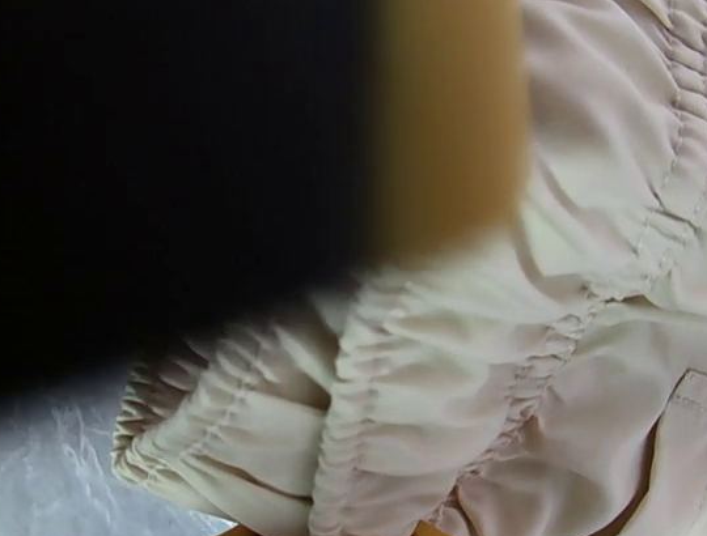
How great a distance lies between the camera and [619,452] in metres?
0.12

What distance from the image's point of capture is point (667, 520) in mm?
126

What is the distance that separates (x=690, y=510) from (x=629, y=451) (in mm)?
36

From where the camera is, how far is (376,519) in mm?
70

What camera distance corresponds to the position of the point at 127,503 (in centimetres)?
15.8

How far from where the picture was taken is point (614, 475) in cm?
12.5

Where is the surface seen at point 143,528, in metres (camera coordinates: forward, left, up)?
(0.157, 0.068, -0.087)

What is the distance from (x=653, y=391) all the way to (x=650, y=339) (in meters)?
0.01

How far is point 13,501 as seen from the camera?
0.547 feet

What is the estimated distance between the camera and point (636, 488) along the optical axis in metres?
0.13

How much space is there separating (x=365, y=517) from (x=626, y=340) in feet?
0.30

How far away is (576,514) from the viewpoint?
0.416ft

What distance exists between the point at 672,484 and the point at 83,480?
0.19 m

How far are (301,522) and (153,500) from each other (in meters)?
0.11

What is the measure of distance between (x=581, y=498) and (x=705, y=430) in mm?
43

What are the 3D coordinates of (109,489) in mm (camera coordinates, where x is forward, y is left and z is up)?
(159, 80, -75)

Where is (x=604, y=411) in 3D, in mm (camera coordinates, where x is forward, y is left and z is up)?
(128, -65, -37)

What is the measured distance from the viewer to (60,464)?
0.16 metres
